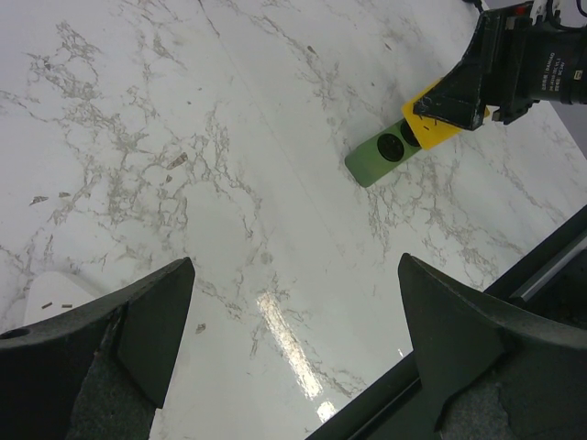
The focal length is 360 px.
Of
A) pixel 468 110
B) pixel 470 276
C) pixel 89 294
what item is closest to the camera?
pixel 89 294

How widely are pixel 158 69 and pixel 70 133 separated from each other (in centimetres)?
11.6

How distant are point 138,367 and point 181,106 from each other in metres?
0.340

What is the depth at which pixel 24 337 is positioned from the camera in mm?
72

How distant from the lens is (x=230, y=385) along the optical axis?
32.7 centimetres

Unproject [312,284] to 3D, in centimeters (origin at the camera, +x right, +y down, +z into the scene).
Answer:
(1.4, 6.7, 38.1)

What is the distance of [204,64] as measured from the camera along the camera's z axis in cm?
41.0

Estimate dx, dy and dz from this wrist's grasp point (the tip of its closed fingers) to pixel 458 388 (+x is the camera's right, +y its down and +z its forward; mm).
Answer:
(43, 25, -56)

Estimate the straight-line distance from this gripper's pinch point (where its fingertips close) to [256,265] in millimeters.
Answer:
222

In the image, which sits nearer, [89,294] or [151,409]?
[151,409]

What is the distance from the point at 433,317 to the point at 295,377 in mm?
272

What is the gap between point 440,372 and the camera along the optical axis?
0.105m

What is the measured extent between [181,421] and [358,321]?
195 mm

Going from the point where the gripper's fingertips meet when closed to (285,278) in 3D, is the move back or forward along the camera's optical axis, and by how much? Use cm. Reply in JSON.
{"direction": "forward", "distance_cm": 22.4}

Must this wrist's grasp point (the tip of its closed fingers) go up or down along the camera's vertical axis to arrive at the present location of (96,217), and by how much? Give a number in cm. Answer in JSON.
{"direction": "up", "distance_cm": 2.2}

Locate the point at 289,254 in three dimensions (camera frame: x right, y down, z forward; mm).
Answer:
(-10, 35, 382)

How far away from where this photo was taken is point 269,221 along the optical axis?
0.384 m

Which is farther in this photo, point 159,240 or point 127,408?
point 159,240

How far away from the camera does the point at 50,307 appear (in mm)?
269

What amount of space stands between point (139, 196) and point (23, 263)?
0.109 m

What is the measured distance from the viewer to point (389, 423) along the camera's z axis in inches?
14.40

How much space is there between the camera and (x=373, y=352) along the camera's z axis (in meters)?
0.384

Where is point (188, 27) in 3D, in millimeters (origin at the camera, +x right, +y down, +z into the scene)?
(-129, -226, 416)

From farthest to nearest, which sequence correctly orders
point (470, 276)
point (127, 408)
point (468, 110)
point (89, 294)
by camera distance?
point (470, 276) > point (468, 110) > point (89, 294) > point (127, 408)

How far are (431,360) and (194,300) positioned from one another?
265 mm

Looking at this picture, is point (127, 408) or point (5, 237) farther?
point (5, 237)

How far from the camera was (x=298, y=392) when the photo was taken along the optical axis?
346 mm
